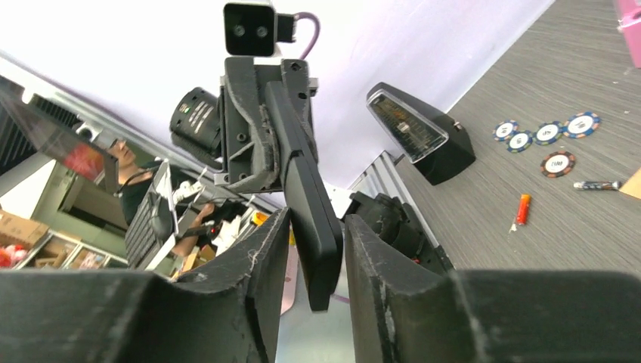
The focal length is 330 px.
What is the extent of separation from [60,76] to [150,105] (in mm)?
173

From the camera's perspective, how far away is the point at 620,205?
0.348 metres

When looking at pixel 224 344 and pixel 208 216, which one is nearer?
pixel 224 344

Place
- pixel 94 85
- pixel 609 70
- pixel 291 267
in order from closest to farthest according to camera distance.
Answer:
pixel 609 70 < pixel 94 85 < pixel 291 267

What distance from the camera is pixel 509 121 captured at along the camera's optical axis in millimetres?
534

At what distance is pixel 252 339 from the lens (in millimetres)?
81

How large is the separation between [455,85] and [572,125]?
334 mm

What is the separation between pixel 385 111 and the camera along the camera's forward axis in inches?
21.09

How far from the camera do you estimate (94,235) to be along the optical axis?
4176mm

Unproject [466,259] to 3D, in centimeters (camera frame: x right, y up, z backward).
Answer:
(20.9, -11.0, -47.0)

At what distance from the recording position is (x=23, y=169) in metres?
3.819

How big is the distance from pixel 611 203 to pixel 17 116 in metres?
0.922

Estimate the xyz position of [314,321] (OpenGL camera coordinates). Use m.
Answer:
(-0.016, -0.293, -0.687)

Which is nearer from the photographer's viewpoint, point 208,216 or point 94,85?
point 94,85

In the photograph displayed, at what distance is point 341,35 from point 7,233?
3.983 m

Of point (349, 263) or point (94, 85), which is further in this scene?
point (94, 85)

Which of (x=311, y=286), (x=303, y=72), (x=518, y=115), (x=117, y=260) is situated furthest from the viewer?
(x=117, y=260)

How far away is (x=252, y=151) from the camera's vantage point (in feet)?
0.722

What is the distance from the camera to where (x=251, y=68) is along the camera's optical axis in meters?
0.242

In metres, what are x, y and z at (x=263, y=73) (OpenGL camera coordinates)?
(-0.045, 0.083, -0.250)

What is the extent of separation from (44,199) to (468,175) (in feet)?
16.902

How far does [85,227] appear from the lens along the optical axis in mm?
4208

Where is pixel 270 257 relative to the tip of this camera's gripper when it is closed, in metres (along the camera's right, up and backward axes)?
(-0.013, -0.007, 0.046)

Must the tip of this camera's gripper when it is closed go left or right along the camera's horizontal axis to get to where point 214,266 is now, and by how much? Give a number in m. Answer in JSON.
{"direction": "left", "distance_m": 0.025}

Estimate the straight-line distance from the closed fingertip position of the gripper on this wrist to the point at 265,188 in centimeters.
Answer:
9.2

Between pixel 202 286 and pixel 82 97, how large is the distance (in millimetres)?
805

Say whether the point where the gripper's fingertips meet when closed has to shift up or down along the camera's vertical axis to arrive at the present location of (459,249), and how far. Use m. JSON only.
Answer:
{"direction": "down", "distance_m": 0.083}
